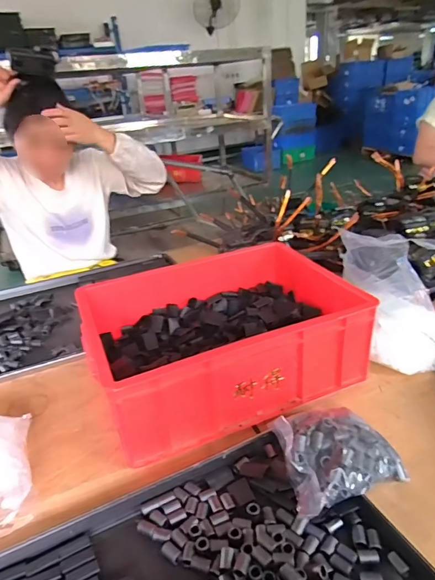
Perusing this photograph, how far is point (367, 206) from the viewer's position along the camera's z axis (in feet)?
4.001

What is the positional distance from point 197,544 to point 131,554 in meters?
0.070

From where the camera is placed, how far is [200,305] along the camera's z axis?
0.789m

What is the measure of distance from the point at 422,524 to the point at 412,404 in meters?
0.204

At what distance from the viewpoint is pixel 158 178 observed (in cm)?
122.9

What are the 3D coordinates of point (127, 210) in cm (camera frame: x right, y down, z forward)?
(-55.3, -49.2, 258.8)

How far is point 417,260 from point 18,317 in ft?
2.818

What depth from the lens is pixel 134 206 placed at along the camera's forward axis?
8.320 ft

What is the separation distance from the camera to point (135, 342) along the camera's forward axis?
0.742m

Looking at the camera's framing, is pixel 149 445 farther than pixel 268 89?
No

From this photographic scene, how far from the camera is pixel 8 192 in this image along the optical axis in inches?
46.16

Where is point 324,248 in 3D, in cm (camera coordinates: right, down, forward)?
(25.3, -9.7, 99.5)

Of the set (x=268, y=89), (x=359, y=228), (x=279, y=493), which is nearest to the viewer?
(x=279, y=493)

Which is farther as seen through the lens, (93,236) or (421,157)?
(421,157)

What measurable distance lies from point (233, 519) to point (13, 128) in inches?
42.77

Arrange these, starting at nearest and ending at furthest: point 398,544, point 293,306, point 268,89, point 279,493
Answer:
point 398,544, point 279,493, point 293,306, point 268,89

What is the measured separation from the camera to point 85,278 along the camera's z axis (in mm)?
1093

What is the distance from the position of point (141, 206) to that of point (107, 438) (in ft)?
6.976

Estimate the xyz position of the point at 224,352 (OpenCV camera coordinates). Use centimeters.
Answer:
(0.9, 8.0, 53.9)

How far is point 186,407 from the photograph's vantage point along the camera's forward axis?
549mm

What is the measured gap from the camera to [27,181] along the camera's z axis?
3.949 feet

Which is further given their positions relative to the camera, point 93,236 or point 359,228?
point 93,236

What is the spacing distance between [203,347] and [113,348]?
0.524ft
